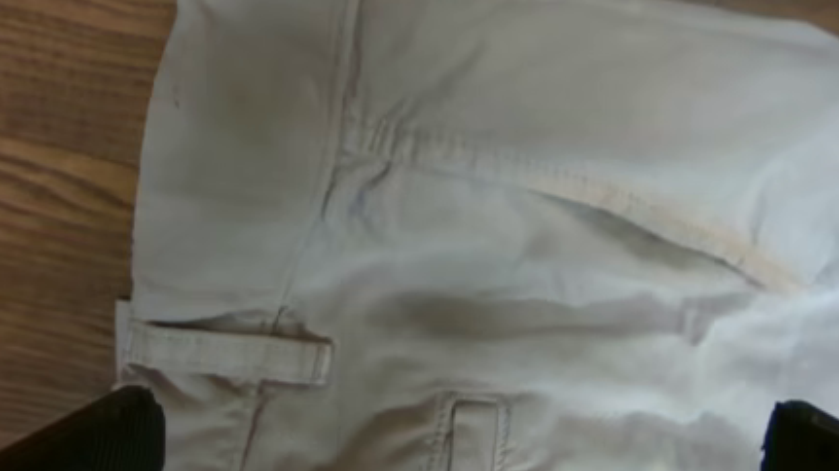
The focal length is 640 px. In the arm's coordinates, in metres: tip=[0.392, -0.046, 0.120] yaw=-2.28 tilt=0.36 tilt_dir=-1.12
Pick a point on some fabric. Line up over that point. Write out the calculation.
Fabric: at (553, 220)
Going straight down, the gripper lands at: (414, 260)
Gap right in the image ≈ 0.046 m
Gap up in the image ≈ 0.013 m
Image right, in the arm's axes = (cos(yaw), sin(yaw)) = (cos(-2.28), sin(-2.28)) = (-0.651, -0.759)
Image up, in the arm's axes = (-sin(yaw), cos(yaw)) = (0.759, -0.651)
Move = gap right · image right + gap up · image up = 0.046 · (-0.651, -0.759) + 0.013 · (0.759, -0.651) = (-0.020, -0.043) m
New position = tip + move = (0.392, -0.046) + (-0.020, -0.043) = (0.372, -0.089) m
Distance to move = √((-0.020)² + (-0.043)²) = 0.047 m
Lined up already (within 0.02 m)? 0.047 ≥ 0.02, so no
